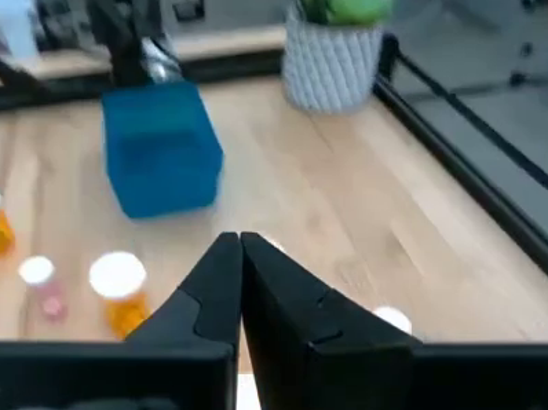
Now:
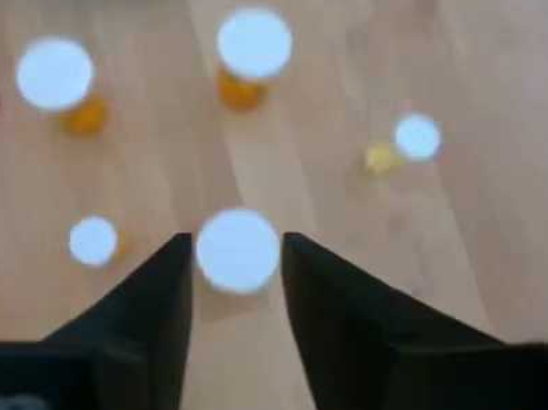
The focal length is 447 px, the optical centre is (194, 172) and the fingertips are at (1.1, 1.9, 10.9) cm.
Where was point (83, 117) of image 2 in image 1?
[128, 317]
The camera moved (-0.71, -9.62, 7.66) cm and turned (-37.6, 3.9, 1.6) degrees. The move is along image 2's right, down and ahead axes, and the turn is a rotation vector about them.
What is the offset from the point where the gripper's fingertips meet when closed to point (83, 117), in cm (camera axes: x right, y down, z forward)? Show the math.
Match in image 1: (128, 317)
Lens distortion: small
With the camera's turn undone = (128, 317) rotated by (37.6, -3.9, -1.6) degrees = (95, 15)
Disparity in y = 15 - 117 = -102 px
Pixels from centre = 15 - 172 = -157 px
Depth = (focal length * move down - pixels from centre * move ahead) / disparity = (447 * (-9.62) - (-157) * 7.66) / (-102) = (-4300.14 - (-1202.62)) / (-102) = -3097.52 / (-102) = 30.4 cm
Right of the camera = (x - centre x) * depth / focal length = (83 - 194) * 30.4 / 447 = -7.5 cm
Down from the camera = (y - centre y) * depth / focal length = (117 - 172) * 30.4 / 447 = -3.7 cm
Offset = (right, down, depth) - fingertips = (-7.5, -3.7, 30.4) - (1.1, 1.9, 10.9) = (-8.6, -5.6, 19.5) cm
Between the fingers? no
